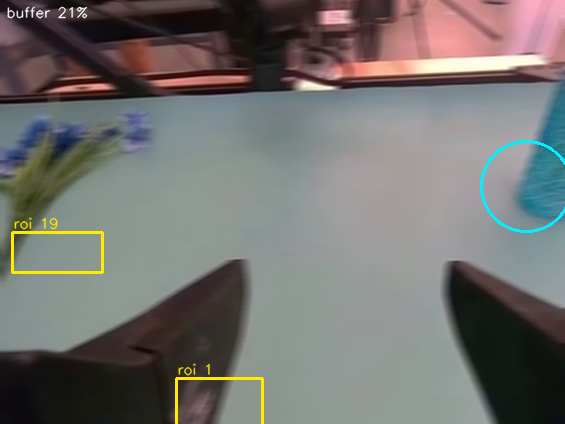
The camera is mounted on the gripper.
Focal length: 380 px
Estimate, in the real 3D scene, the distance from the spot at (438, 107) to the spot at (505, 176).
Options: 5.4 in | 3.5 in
5.4 in
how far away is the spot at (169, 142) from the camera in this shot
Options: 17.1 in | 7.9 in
17.1 in
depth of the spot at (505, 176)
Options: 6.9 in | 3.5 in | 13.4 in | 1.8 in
13.4 in
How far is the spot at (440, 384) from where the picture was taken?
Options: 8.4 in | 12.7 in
8.4 in
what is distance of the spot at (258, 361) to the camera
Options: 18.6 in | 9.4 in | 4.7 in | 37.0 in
9.4 in
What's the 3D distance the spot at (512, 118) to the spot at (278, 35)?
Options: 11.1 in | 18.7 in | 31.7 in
11.1 in
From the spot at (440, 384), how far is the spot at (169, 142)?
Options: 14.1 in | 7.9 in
14.1 in
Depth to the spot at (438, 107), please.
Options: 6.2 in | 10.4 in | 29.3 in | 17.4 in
17.4 in
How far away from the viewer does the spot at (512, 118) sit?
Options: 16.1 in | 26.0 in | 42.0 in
16.1 in
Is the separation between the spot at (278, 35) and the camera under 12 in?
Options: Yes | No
No
